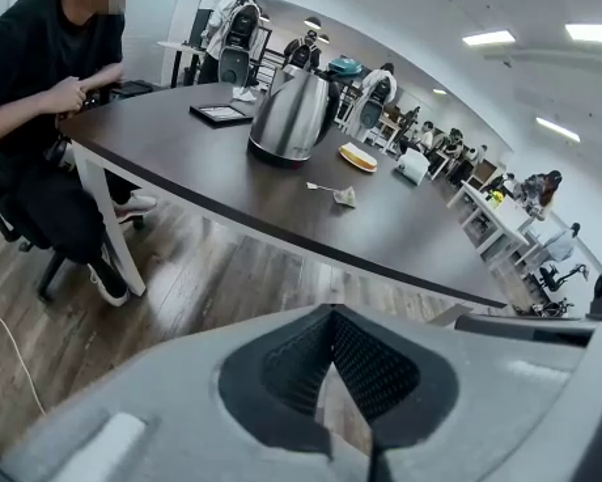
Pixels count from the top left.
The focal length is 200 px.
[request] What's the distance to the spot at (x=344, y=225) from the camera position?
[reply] 333 mm
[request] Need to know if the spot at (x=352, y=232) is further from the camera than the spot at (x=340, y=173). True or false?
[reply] false
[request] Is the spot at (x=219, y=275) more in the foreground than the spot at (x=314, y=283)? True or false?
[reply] true
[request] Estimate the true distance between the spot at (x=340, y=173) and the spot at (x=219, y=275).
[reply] 846 mm
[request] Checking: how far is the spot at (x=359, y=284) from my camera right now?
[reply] 1270 mm
